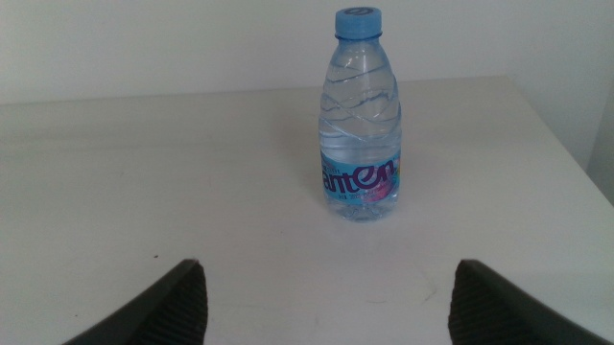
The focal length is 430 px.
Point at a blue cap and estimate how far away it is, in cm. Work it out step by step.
Position in the image: (357, 19)
Endpoints: (335, 23), (381, 23)
Size in the image = 381 - 335 = 46 px
True size ≈ 3.0 cm
Distance = focal length × true size / size in the image = 430 × 3.0 / 46 = 28.0 cm
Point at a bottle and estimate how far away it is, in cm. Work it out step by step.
Position in the image: (359, 102)
Endpoints: (319, 116), (400, 113)
Size in the image = √((400 - 319)² + (116 - 113)²) = 81 px
True size ≈ 6.0 cm
Distance = focal length × true size / size in the image = 430 × 6.0 / 81 = 31.9 cm
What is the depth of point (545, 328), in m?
0.081
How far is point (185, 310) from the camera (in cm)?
10.0
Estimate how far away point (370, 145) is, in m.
0.324
